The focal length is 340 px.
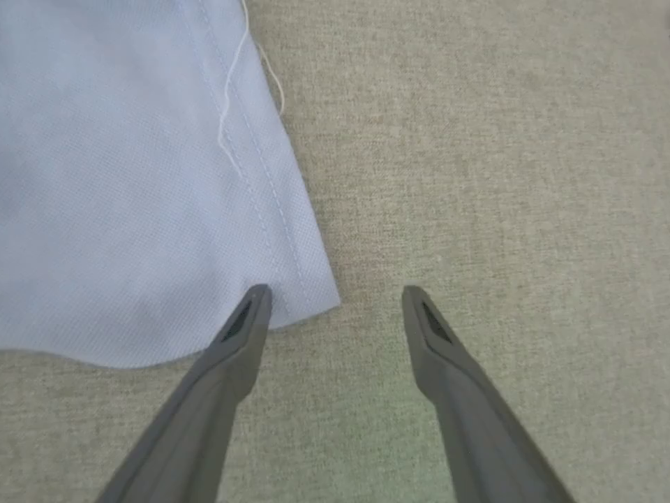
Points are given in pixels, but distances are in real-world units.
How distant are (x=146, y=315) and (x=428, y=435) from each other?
0.097 m

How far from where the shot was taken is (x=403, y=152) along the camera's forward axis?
12.5 centimetres

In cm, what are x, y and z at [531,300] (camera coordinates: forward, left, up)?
(12.9, -7.4, -1.8)

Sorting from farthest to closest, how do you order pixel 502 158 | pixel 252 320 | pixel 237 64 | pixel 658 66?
1. pixel 658 66
2. pixel 502 158
3. pixel 237 64
4. pixel 252 320

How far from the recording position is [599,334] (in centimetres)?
13.3

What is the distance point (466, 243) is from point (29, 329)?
0.457 feet

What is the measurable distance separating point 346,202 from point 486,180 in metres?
0.056

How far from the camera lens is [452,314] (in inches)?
4.74

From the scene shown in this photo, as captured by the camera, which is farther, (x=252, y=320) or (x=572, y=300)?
(x=572, y=300)

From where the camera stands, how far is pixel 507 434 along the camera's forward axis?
0.199 ft

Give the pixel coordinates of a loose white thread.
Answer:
[221,135]

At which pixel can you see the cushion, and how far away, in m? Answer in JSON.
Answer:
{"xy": [520, 210], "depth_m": 0.132}

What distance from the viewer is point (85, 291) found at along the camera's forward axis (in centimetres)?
9.7

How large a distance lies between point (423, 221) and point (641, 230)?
105 millimetres

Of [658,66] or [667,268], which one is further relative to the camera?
[658,66]

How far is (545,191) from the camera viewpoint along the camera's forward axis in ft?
0.447

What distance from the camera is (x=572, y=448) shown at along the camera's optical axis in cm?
12.7

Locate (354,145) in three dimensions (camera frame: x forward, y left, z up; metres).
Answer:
(0.122, -0.007, 0.037)

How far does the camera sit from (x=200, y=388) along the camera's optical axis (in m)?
0.071
